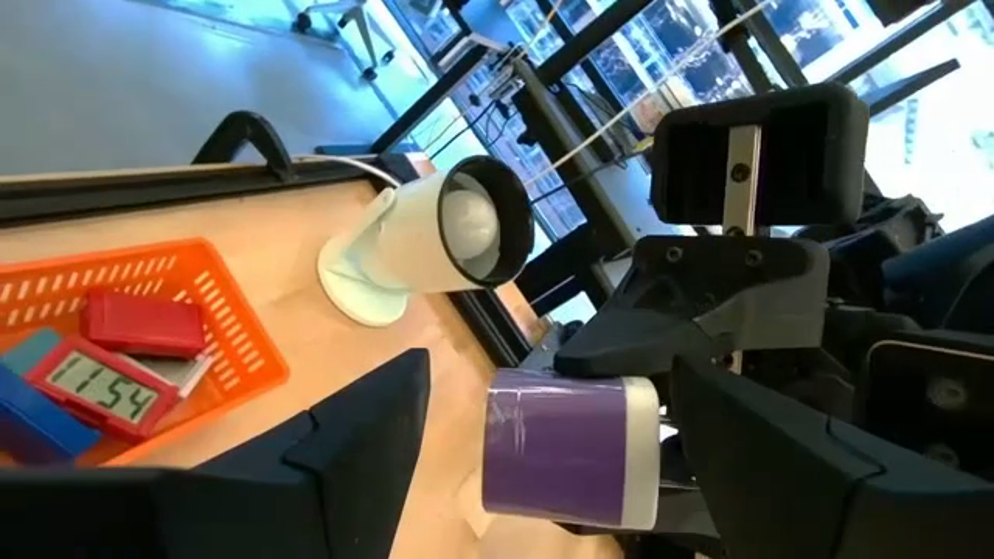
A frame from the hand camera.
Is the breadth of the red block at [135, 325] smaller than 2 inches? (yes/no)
Yes
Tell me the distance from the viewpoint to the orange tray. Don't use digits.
Thirteen inches
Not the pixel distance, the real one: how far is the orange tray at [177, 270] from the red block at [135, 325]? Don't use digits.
Two inches
